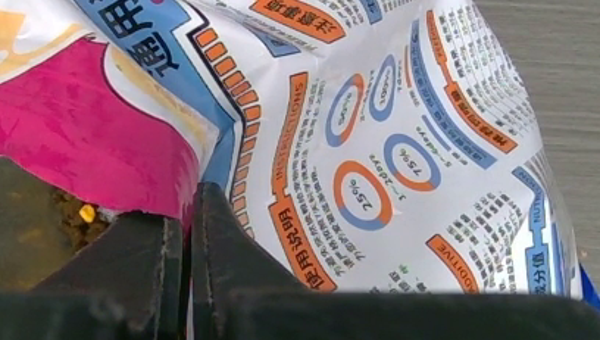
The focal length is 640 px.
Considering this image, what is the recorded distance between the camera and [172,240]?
4.05 inches

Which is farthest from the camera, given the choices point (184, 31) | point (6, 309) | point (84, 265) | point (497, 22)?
point (497, 22)

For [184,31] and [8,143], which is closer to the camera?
[8,143]

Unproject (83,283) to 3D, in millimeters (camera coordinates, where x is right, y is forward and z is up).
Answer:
(-29, 83, -15)

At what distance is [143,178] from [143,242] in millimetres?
19

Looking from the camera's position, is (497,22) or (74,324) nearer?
(74,324)

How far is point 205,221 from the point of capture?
0.112 m

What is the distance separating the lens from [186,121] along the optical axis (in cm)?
13.9

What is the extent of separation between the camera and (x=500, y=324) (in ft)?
0.121

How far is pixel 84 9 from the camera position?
14.0 cm

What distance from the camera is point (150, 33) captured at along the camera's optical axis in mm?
144

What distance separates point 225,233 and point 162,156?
0.024m

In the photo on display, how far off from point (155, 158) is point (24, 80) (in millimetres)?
35

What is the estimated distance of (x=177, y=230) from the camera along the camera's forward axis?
0.108 meters

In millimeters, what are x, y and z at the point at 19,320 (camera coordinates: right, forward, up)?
(-15, 33, -8)

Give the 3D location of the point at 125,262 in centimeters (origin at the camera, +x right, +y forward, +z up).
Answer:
(-2.6, 9.1, -1.4)

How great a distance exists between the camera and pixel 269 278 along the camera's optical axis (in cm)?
8.8

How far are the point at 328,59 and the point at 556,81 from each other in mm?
316

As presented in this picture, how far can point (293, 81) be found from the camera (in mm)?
161

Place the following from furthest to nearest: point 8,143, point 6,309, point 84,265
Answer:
1. point 8,143
2. point 84,265
3. point 6,309

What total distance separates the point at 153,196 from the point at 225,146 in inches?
1.43

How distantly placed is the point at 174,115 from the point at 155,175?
2.2 cm
